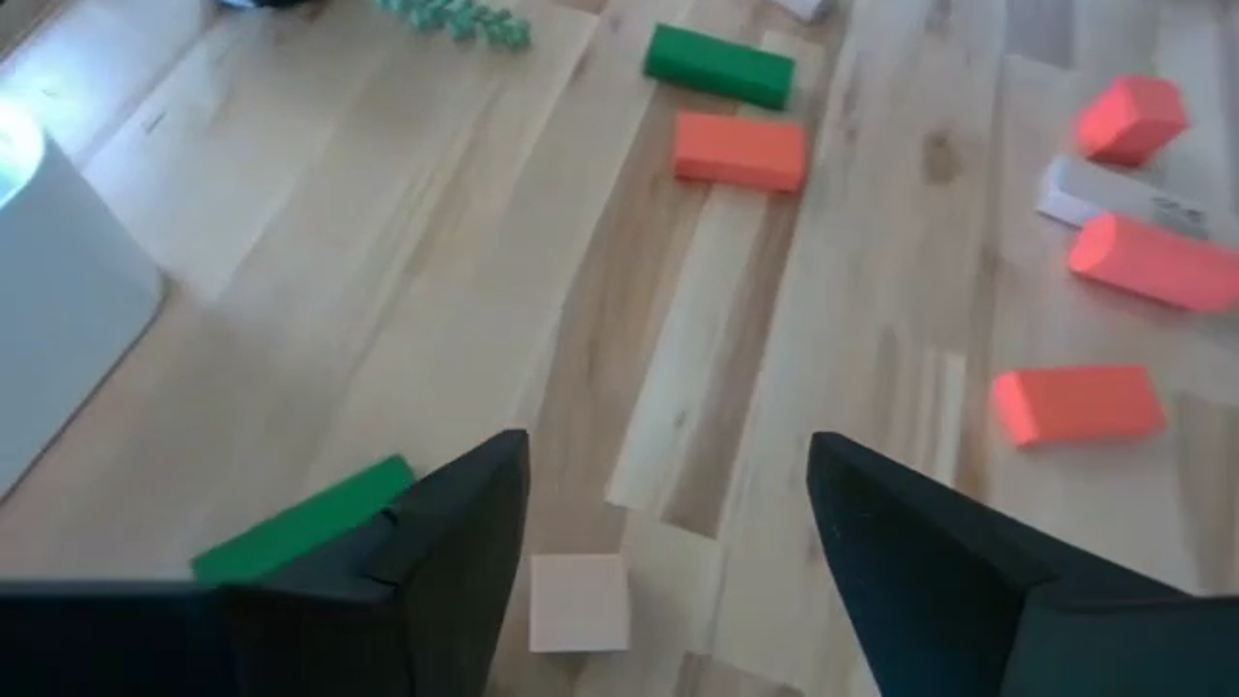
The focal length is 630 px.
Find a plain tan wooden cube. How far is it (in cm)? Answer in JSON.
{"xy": [577, 603], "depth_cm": 21.1}
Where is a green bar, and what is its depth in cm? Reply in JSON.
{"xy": [699, 60], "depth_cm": 31.7}
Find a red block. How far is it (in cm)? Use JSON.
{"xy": [1133, 119], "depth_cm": 30.5}
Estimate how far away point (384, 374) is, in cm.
24.9
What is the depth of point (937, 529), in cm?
7.1
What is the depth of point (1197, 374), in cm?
28.1
